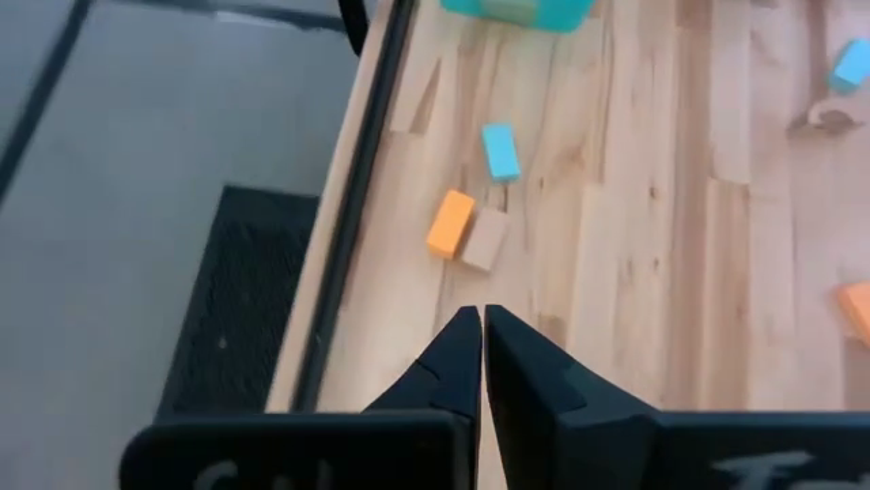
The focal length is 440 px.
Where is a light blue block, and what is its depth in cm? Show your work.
Position in the image: (499, 147)
Endpoints: (495, 124), (507, 182)
Size in pixels = sqrt((507 - 495)^2 + (182 - 124)^2) = 59 px
Real size ≈ 6.6 cm
Distance = focal length * real size / size in pixels = 440 * 6.6 / 59 = 49.2 cm
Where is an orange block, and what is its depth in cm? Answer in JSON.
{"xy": [850, 300], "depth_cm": 42.0}
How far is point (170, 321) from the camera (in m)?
1.28
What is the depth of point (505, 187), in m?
0.48
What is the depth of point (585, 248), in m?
0.46
